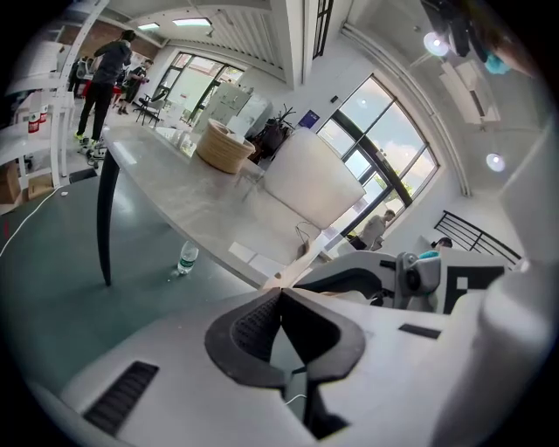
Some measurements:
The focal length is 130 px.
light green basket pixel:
Not found
the spot at pixel [169, 127] minus the plastic bottle at [185, 257] depth (m):
2.017
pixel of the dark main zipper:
Can't see any dark main zipper
camera-to-spot at pixel [293, 234] distance (m):
0.322
